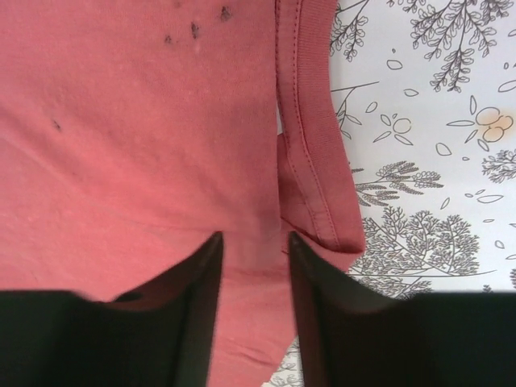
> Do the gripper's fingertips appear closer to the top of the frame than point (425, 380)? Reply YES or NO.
YES
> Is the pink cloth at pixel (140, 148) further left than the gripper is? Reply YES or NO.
YES
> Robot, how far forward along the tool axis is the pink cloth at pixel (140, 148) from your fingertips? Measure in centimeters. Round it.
6
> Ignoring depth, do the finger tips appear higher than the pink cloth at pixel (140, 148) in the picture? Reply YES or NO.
NO
